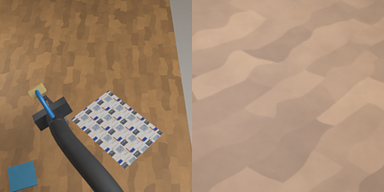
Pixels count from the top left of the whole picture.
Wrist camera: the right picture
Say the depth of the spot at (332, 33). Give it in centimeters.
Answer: 58.9cm
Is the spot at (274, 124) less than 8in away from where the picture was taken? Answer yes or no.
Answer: no
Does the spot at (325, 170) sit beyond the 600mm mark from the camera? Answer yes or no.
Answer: no
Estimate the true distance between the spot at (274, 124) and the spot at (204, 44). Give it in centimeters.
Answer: 14.6cm
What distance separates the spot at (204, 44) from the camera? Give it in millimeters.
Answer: 534mm
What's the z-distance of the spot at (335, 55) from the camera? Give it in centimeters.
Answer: 55.2cm
